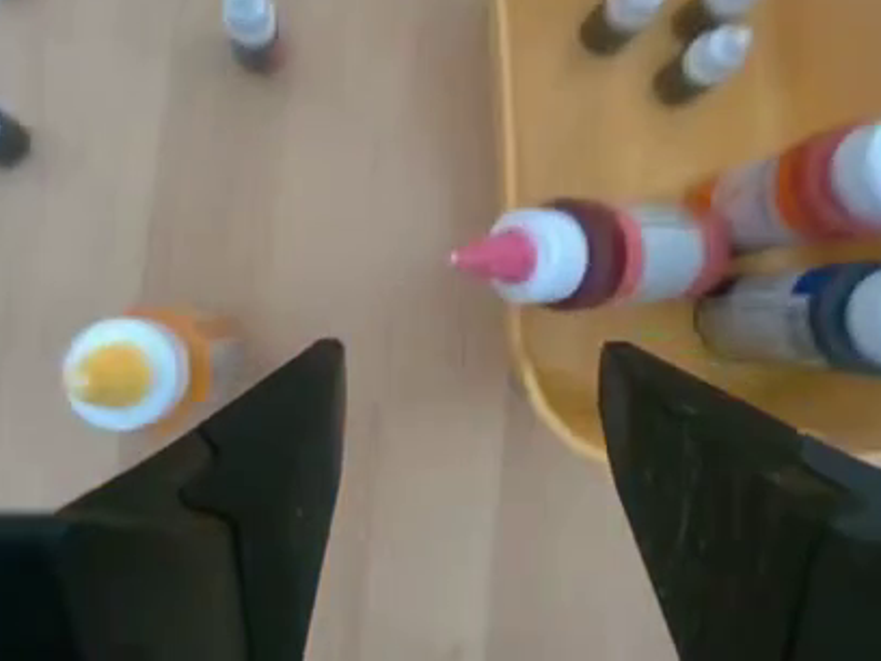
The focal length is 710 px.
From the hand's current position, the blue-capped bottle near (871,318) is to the right.
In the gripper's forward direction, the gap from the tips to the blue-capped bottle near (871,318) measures 6.9 cm.
